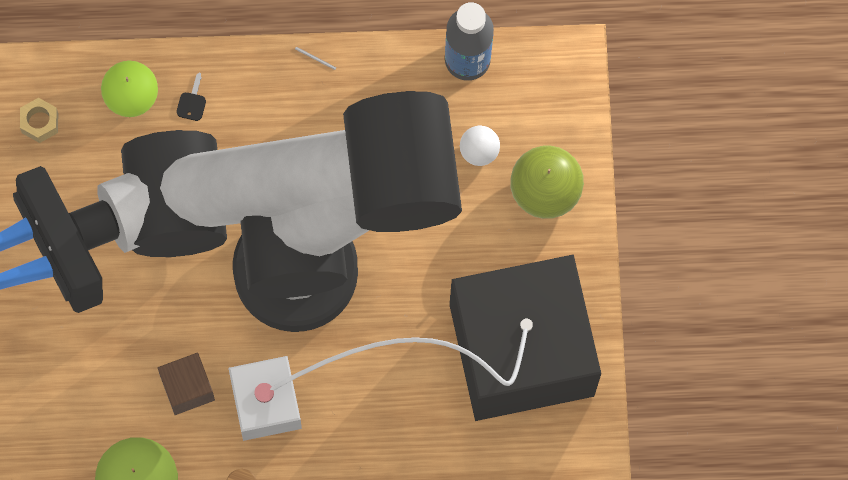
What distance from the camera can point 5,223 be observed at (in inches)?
129.72

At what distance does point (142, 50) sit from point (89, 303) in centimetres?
31.6

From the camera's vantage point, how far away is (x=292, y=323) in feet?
10.62

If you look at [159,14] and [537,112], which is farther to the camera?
[159,14]

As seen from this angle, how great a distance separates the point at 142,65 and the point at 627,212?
35.65 inches

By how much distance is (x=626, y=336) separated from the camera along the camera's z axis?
155.57 inches

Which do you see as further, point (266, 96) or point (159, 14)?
point (159, 14)

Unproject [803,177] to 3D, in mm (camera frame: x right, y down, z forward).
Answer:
(489, -80, 4010)

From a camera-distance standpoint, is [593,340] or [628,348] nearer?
[593,340]

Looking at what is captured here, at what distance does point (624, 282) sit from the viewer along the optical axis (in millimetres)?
3970

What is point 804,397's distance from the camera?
3.93 meters

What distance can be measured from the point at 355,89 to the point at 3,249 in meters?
0.42

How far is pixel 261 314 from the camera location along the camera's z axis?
3239 mm

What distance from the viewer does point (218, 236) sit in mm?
3220

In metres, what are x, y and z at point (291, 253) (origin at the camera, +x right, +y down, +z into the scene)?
(-0.131, 0.013, 3.077)

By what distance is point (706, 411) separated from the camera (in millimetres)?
3927

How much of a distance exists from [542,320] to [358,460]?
25.1 cm
